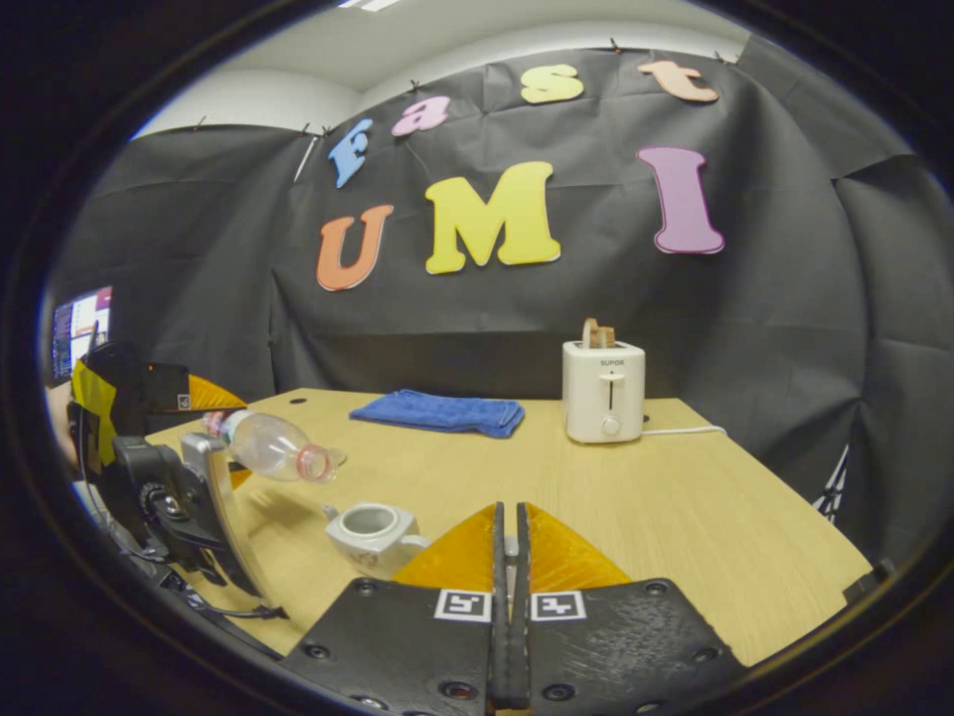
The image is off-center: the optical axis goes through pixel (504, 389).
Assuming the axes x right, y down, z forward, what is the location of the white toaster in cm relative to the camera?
(14.3, 0.1, 48.0)

